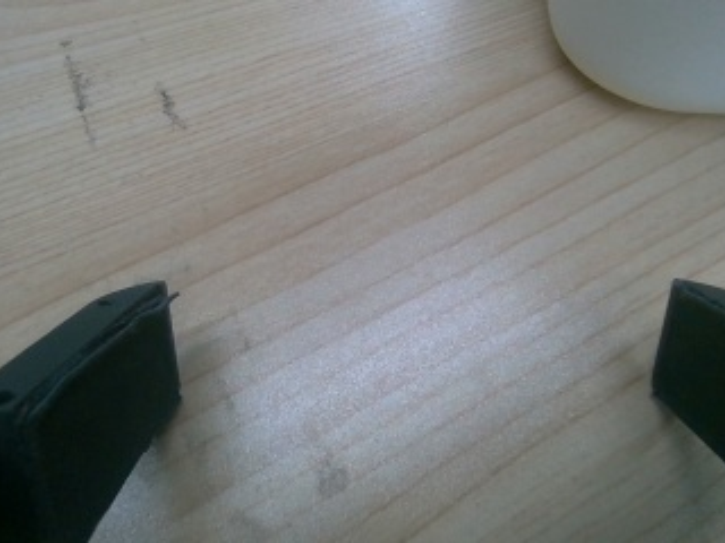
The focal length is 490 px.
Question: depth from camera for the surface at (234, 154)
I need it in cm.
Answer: About 12.4cm

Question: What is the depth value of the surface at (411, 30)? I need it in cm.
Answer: About 14.3cm

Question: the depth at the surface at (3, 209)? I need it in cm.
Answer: About 11.7cm

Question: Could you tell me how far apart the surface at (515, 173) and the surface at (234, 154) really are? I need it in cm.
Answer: About 7.0cm

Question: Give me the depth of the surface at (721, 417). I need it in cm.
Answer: About 7.5cm

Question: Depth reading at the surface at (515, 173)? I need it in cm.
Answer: About 12.1cm

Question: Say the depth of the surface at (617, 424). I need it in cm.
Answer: About 9.5cm

